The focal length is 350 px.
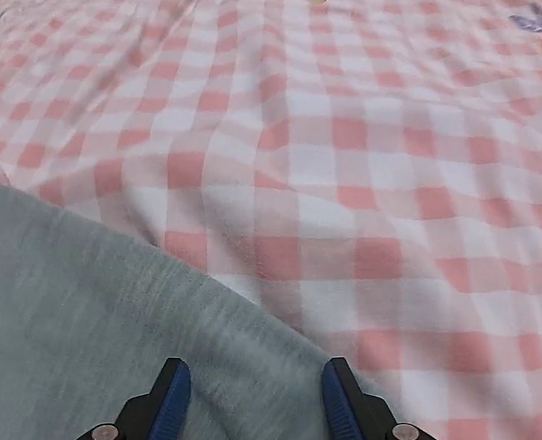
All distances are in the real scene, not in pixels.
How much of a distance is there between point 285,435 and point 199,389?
3.2 centimetres

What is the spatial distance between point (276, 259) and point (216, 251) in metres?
0.023

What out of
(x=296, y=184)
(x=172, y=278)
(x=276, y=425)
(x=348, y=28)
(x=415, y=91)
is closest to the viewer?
(x=276, y=425)

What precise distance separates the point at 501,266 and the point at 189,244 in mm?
133

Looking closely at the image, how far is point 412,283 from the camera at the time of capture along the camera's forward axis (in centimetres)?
12.4

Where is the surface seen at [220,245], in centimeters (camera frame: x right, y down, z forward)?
(-1.9, 0.9, 13.0)

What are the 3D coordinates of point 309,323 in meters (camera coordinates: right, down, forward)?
(0.014, 0.036, 0.117)

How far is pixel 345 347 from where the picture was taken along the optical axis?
0.113 meters

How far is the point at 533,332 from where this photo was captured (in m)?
0.113

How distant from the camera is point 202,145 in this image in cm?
15.0

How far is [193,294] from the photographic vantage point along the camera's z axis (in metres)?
0.114

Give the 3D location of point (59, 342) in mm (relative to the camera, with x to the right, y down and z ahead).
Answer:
(-81, 44, 110)

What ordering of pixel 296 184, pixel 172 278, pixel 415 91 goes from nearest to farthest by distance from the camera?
pixel 172 278
pixel 296 184
pixel 415 91

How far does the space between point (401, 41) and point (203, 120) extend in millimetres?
178

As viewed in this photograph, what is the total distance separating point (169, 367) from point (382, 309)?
77mm

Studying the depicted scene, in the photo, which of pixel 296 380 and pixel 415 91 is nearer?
pixel 296 380

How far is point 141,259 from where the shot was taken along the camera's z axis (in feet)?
0.392

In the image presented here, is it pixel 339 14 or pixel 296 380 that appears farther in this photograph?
pixel 339 14

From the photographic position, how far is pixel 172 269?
0.118 meters

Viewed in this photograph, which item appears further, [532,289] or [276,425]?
[532,289]

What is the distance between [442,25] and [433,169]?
206 millimetres

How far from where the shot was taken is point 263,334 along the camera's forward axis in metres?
0.109

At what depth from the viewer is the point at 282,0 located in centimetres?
25.8
